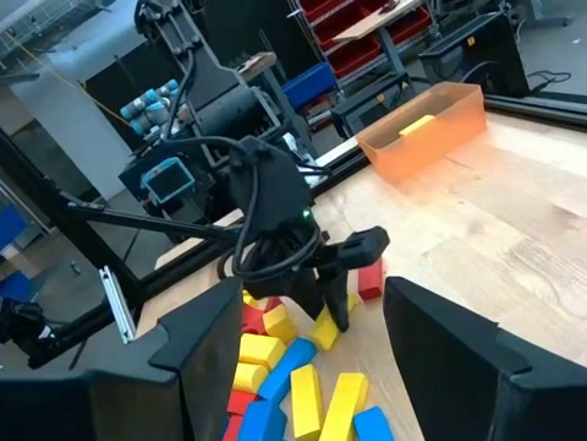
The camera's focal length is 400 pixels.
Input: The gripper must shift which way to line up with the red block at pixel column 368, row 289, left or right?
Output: right
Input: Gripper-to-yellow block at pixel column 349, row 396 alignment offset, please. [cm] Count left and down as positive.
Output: (-5.1, 21.3)
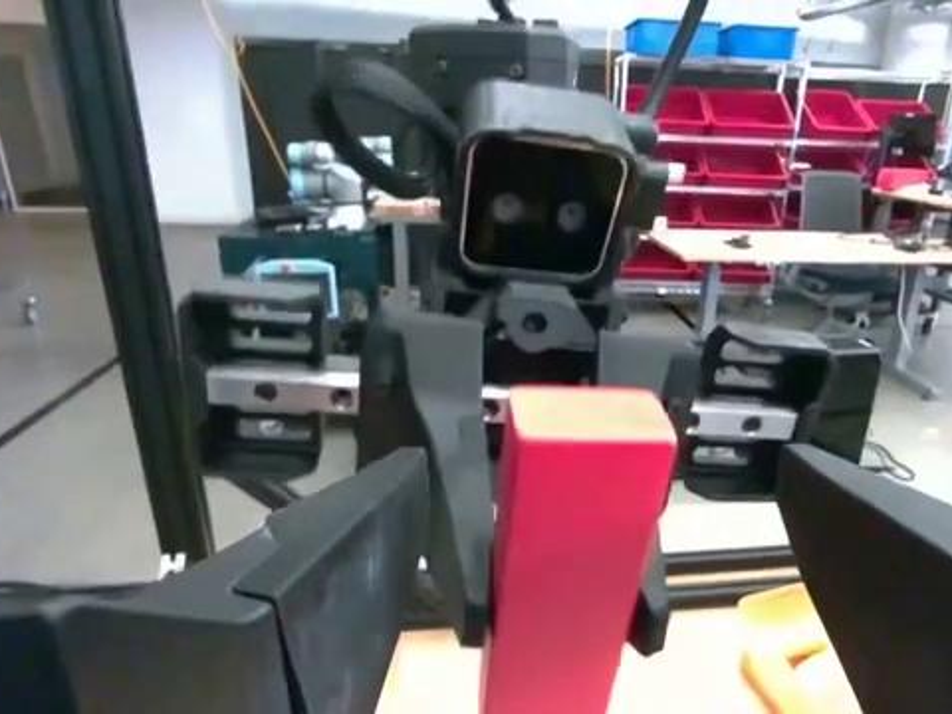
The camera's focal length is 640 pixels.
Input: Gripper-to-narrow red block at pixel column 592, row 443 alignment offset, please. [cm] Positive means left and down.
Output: (0.4, -1.4)
